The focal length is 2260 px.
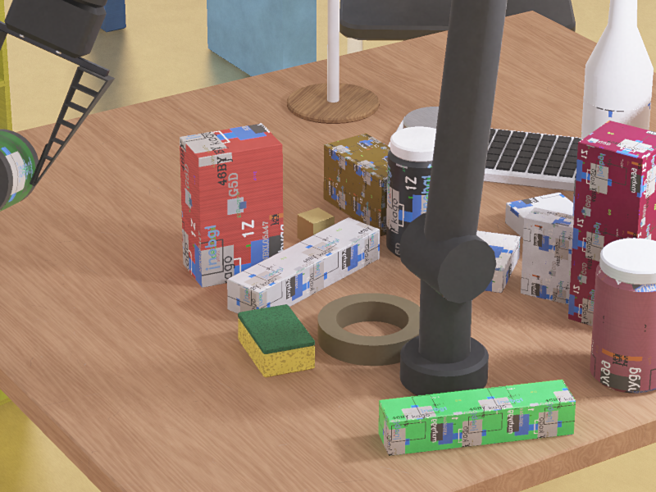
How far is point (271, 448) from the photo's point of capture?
2.171 m

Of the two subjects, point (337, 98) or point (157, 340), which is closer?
point (157, 340)

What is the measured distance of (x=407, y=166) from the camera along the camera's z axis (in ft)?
8.093

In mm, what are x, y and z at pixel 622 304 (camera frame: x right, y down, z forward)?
(289, 58, 2217)

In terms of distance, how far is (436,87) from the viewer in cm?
296.9

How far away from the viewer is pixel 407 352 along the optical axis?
89.26 inches

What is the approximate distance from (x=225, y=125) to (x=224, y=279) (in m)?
0.432

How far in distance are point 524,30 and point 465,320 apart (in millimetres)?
1000

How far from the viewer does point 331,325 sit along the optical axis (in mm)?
2338

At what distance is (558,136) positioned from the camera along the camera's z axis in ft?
9.165

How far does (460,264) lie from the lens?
2.185m

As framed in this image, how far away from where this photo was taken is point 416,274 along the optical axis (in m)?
2.228

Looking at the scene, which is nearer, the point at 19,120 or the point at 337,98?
the point at 337,98

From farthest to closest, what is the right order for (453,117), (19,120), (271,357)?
(19,120) → (271,357) → (453,117)

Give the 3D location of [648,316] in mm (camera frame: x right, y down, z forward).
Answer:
(314, 70, 2219)

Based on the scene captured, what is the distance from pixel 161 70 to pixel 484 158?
10.085 ft

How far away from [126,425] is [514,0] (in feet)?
7.372

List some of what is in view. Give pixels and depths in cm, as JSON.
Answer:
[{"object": "box", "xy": [609, 203], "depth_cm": 231.6}]
